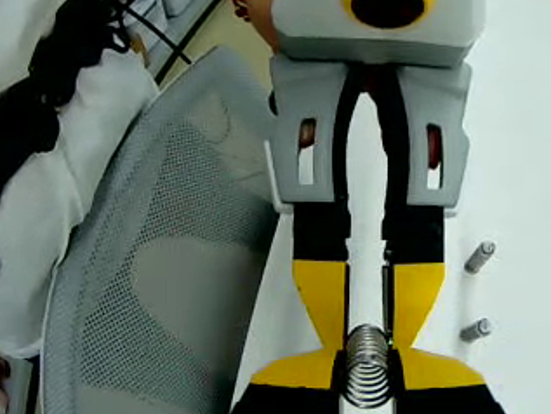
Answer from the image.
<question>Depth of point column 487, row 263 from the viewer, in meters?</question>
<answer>It's roughly 0.332m from the lens.</answer>
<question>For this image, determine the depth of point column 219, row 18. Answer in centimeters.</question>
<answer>Estimated at 196.0cm.</answer>
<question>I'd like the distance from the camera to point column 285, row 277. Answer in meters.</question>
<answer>0.376m, roughly.</answer>
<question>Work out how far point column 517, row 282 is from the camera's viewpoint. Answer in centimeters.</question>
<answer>Roughly 31.3cm from the viewpoint.</answer>
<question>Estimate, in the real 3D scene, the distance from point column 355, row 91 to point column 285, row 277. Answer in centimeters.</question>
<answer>Looks like 25.8cm.</answer>
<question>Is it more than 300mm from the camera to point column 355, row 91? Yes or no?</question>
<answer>No.</answer>
